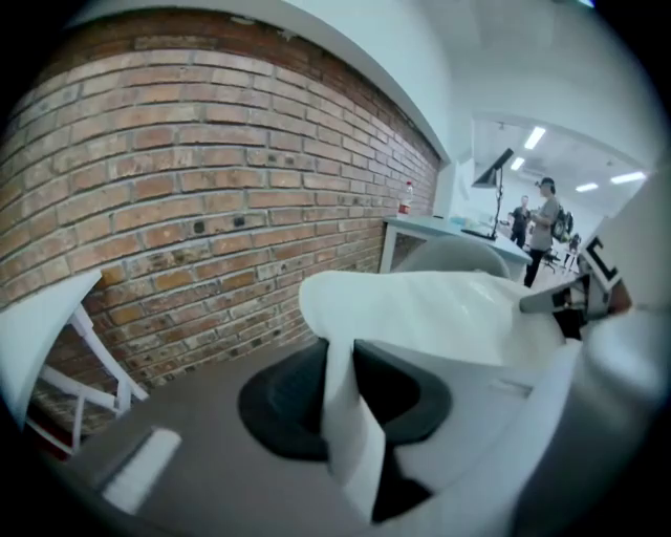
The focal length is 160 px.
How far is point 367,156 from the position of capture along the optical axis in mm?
668

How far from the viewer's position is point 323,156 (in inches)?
20.28

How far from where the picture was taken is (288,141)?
1.348 feet

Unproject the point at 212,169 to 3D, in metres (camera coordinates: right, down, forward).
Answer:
(-0.316, -0.237, 0.304)

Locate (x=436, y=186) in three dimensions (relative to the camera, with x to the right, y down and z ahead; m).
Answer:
(1.182, -0.916, 1.596)

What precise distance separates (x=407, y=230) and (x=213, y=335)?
102.1 cm

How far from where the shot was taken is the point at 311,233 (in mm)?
601

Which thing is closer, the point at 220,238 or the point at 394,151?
the point at 220,238

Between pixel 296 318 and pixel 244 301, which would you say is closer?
pixel 244 301

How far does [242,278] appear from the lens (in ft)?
1.516

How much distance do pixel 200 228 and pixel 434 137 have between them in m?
1.556

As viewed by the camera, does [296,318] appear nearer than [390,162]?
Yes

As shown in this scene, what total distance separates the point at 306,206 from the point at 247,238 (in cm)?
23.2

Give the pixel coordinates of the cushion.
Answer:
(420,315)

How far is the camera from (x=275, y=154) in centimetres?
40.2

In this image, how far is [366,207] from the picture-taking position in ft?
2.577

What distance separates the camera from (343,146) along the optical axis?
1.826ft

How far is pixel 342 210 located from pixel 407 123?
850 millimetres
